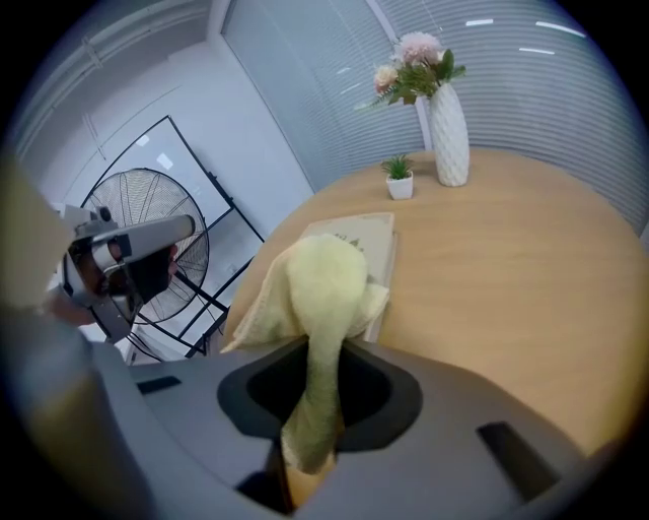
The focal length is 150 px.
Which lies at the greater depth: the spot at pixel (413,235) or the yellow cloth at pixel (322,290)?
spot at pixel (413,235)
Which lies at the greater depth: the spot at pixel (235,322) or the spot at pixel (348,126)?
spot at pixel (348,126)
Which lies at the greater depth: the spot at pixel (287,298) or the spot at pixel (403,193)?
spot at pixel (403,193)
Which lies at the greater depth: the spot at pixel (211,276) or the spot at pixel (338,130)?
spot at pixel (211,276)
